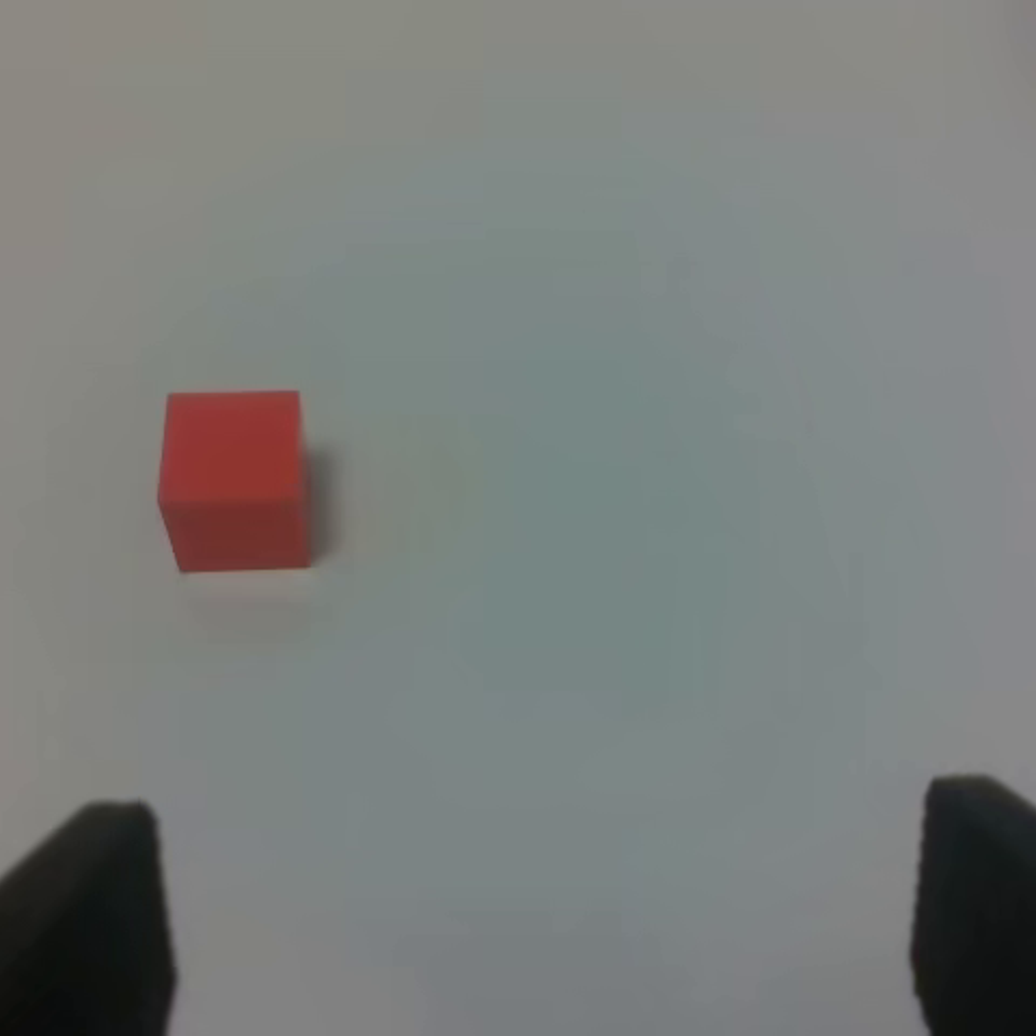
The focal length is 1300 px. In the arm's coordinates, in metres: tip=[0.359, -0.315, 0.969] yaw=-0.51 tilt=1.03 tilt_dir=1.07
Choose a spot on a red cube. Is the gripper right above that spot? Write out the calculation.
Red cube: pixel (238, 480)
Spot straight below the gripper: below the picture
Error right in the picture ≈ -0.077 m
Error up in the picture ≈ 0.191 m
Picture right, in the arm's axes = (cos(yaw), sin(yaw)) = (cos(-0.51), sin(-0.51)) = (0.873, -0.488)
Picture up, in the arm's axes = (-sin(yaw), cos(yaw)) = (0.488, 0.873)
Move = error right · picture right + error up · picture up = -0.077 · (0.873, -0.488) + 0.191 · (0.488, 0.873) = (0.026, 0.204) m
Target = tip + move = (0.359, -0.315) + (0.026, 0.204) = (0.385, -0.111) m
Distance to move = √(0.026² + 0.204²) = 0.206 m
Lined up (within 0.02 m)? 0.206 ≥ 0.02, so no
